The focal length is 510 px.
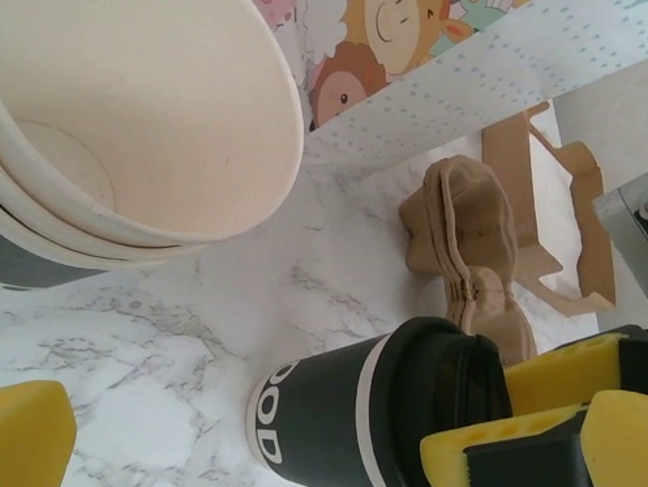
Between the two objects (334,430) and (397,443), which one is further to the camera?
(334,430)

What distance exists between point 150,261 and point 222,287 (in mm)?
154

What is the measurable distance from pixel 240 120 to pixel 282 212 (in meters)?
0.169

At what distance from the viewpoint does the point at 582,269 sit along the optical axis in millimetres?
651

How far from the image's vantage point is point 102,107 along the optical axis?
0.639 feet

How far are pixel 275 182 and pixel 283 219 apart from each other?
18.8 cm

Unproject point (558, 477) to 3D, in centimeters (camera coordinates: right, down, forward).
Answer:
(6.4, 6.3, 13.6)

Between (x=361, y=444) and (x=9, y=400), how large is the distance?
0.494 ft

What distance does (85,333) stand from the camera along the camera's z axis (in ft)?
0.765

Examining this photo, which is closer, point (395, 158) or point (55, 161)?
point (55, 161)

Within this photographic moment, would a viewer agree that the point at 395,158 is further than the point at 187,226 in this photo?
Yes

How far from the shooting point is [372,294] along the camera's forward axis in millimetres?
381

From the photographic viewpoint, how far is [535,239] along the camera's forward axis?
48.0 cm

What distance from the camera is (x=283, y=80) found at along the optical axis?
0.521 feet

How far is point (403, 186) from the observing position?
44.5cm

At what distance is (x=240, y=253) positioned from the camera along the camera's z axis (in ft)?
1.003

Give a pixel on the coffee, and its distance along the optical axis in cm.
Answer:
(339, 426), 21.6 cm

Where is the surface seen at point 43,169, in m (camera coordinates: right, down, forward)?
(-0.055, -0.015, 0.099)
